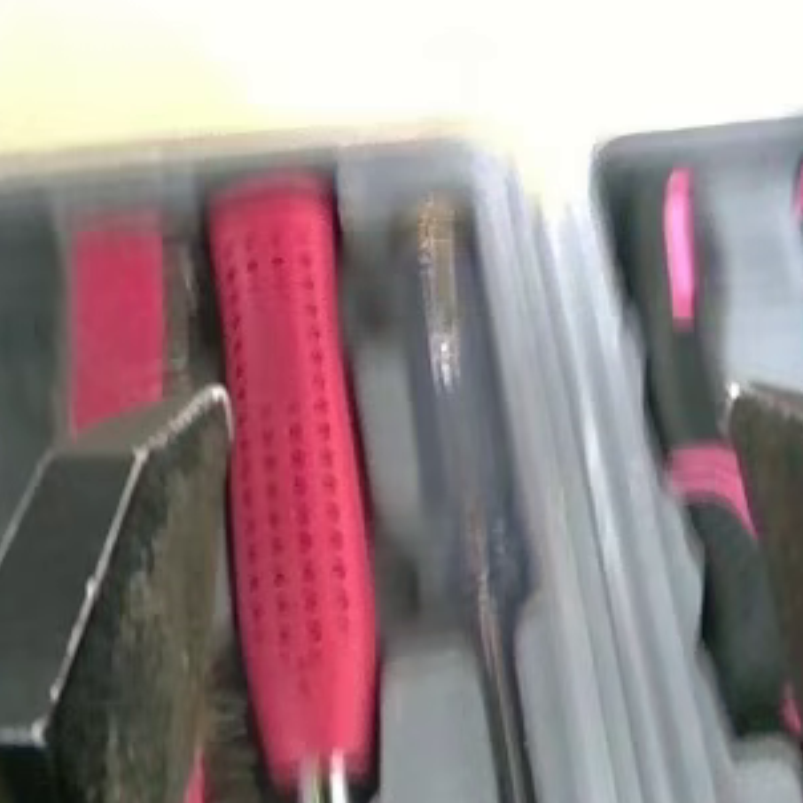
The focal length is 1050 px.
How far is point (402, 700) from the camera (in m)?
0.164
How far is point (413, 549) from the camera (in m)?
0.175
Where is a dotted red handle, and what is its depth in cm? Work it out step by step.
Position in the image: (301, 543)
Edge pixels: (260, 184), (321, 758)
Span in the image = √((321 − 260)² + (758 − 184)²) = 577 px
Physical span ≈ 10.1 cm
Distance = focal length × physical span / span in the image = 1050 × 10.1 / 577 = 18.4 cm
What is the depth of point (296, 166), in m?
0.196
